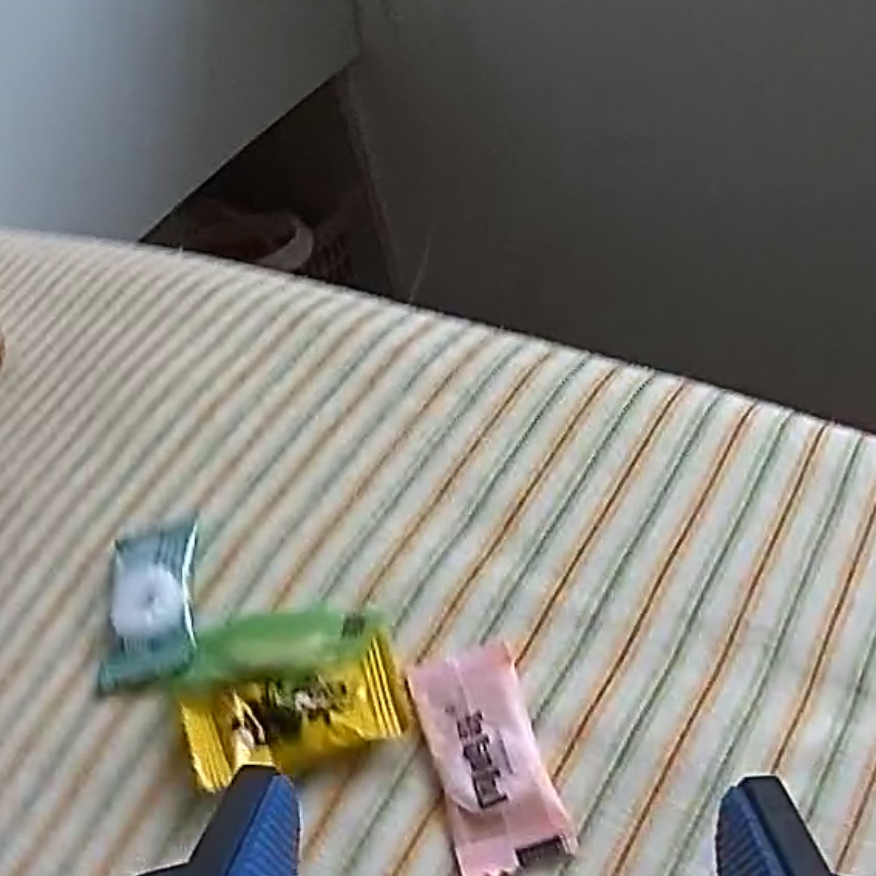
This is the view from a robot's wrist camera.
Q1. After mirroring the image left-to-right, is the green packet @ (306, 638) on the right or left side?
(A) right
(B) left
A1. A

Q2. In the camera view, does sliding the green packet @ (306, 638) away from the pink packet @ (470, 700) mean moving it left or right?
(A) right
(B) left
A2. B

